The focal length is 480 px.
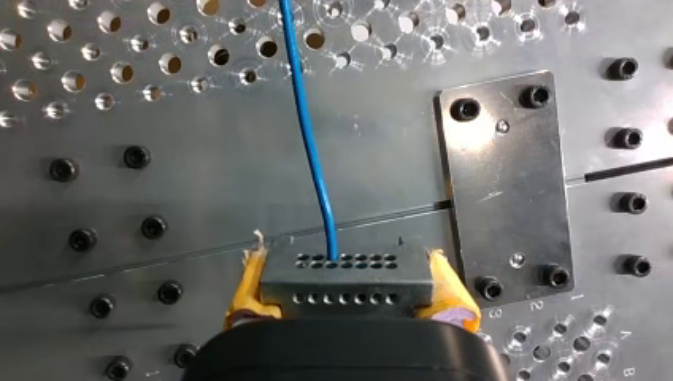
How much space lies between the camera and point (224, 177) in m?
0.205

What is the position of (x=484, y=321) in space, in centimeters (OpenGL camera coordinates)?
(6.8, -5.5, -22.4)

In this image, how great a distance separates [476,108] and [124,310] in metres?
0.176

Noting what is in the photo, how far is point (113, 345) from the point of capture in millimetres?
214

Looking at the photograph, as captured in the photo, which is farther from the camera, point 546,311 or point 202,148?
point 546,311

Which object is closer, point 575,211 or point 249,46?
point 249,46

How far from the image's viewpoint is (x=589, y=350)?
0.753ft

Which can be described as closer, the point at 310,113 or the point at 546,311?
the point at 310,113

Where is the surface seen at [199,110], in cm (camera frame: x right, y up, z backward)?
(-5.8, 3.9, -20.0)

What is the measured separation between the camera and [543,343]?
0.746ft

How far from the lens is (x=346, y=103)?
0.204 metres

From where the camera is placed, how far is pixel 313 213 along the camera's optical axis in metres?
0.210

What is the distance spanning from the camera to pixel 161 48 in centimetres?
19.5

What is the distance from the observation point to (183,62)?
197mm

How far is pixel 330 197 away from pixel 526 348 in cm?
11.8

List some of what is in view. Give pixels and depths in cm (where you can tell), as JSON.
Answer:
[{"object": "blue cable", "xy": [310, 135]}, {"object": "dark grey connector", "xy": [345, 278]}, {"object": "screwed metal plate", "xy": [507, 191], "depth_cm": 21.0}]

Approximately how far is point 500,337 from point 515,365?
1.7 centimetres

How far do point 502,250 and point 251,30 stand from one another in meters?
0.143
